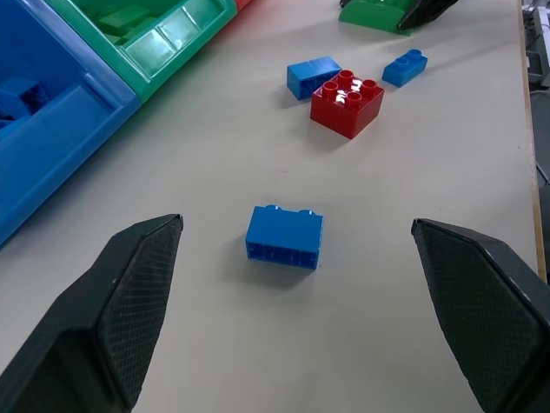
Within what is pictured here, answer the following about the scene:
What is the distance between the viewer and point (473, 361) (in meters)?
0.07

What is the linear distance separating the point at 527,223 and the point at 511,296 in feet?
0.43

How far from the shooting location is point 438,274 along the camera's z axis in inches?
3.43

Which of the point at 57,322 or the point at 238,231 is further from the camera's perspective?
the point at 238,231

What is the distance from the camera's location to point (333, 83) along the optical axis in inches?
8.11

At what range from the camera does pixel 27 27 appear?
0.537 ft

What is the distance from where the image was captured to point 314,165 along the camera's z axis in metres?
0.20

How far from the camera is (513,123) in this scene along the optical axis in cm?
21.2

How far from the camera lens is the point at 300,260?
153 mm

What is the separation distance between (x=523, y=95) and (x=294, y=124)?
0.526 ft

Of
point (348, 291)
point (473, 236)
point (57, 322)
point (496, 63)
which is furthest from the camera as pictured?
point (496, 63)

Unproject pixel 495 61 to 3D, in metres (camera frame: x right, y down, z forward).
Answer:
(0.168, -0.111, 0.257)

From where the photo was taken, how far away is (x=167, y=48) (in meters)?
0.21

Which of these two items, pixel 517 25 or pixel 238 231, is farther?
pixel 517 25

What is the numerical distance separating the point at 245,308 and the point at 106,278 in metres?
0.09

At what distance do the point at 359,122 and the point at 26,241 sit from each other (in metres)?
0.19

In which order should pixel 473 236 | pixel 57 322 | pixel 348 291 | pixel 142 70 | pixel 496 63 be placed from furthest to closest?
1. pixel 496 63
2. pixel 142 70
3. pixel 348 291
4. pixel 473 236
5. pixel 57 322

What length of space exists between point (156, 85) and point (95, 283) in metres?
0.17

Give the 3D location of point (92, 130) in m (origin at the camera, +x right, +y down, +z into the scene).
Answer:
(-0.090, -0.037, 0.167)

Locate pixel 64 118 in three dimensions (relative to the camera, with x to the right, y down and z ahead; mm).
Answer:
(-98, -41, 158)

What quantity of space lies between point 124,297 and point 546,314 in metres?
0.07

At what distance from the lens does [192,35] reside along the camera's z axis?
22.4cm

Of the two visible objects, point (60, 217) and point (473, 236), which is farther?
point (60, 217)
